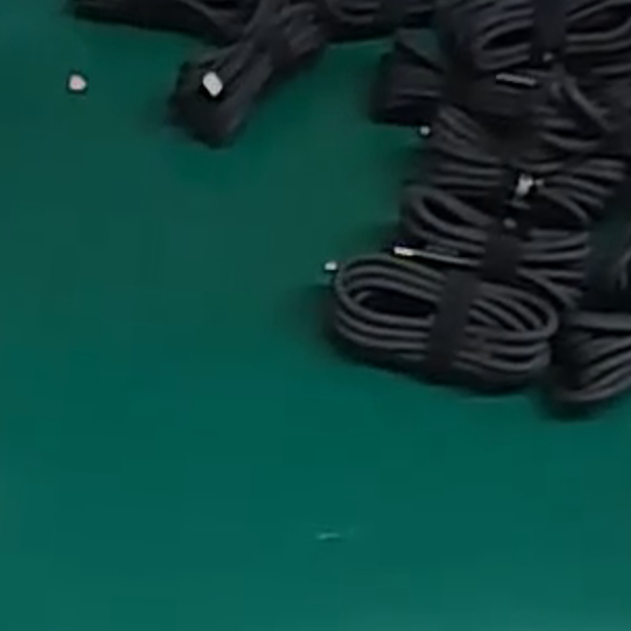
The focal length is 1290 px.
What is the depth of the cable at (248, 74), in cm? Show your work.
Endpoints: (308, 3), (183, 128)
Physical size ≈ 7.2 cm
Size in the image = √((308 - 183)² + (128 - 3)²) = 177 px
Depth = focal length · physical size / size in the image = 1290 · 7.2 / 177 = 52.5 cm
